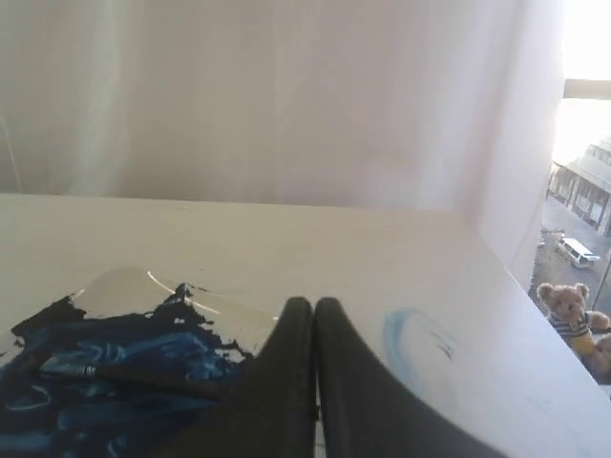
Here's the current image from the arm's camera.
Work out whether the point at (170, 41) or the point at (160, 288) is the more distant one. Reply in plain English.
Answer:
The point at (170, 41) is the more distant one.
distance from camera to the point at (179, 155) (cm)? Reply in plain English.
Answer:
It's roughly 81.0 cm from the lens.
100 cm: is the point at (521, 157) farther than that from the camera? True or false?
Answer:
false
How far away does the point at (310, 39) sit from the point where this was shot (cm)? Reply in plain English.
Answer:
Maybe 72.7 cm.
